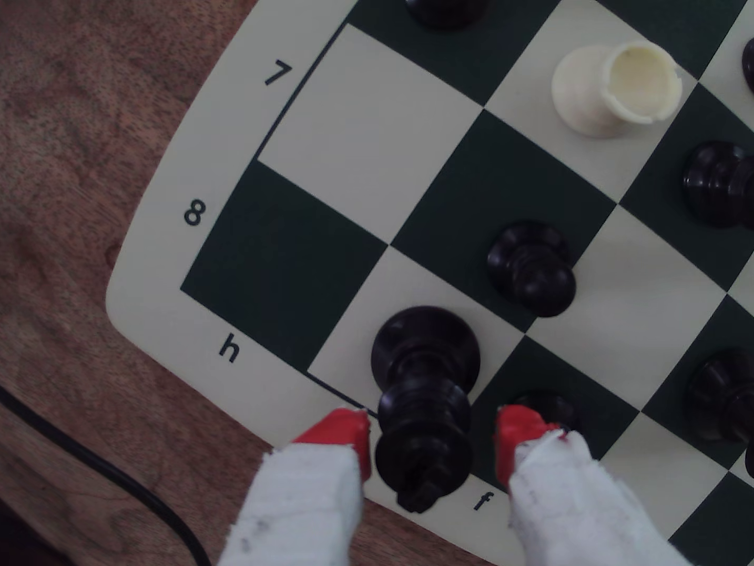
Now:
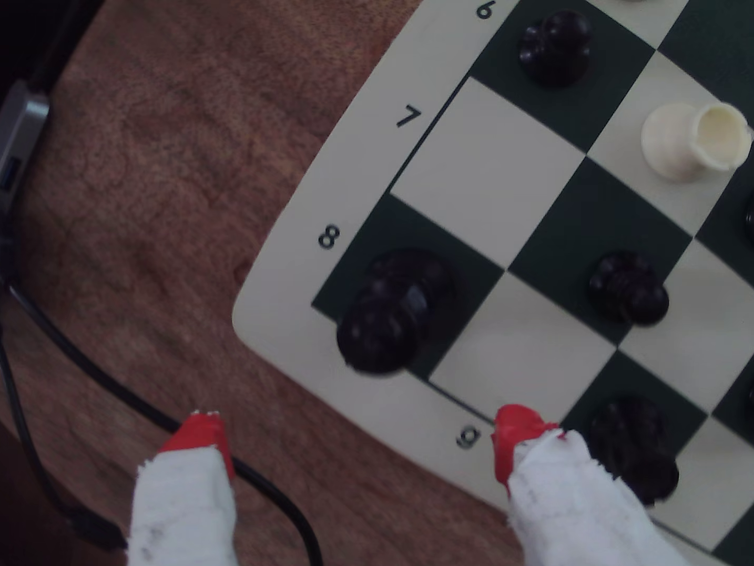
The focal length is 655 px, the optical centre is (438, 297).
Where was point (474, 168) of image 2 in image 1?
[350, 128]
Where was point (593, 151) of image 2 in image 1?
[492, 104]
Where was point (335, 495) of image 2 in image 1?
[222, 492]
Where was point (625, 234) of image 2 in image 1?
[533, 201]
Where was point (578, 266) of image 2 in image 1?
[475, 238]
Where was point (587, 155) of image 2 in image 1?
[484, 107]
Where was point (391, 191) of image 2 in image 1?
[259, 158]
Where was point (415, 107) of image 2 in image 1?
[285, 61]
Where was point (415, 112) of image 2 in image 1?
[285, 67]
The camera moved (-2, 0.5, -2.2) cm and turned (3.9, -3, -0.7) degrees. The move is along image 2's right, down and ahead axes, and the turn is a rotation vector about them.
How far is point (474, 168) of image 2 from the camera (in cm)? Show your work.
Same point in image 1: (350, 128)
Lens distortion: small
With the camera's turn undone = (350, 128) rotated by (-3.9, 3, 0.7) degrees = (388, 175)
Disparity in x = 388 − 474 = -86 px
Pixels from centre = 388 − 438 = -50 px
Depth = (focal length × move right − pixels from centre × move ahead) / disparity = (655 × (-2) − (-50) × (-2.2)) / (-86) = (-1310 − 110) / (-86) = -1420 / (-86) = 16.5 cm
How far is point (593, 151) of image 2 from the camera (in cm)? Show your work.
Same point in image 1: (492, 104)
Lens distortion: too large to triangulate
Estimated depth ≈ 15.7 cm
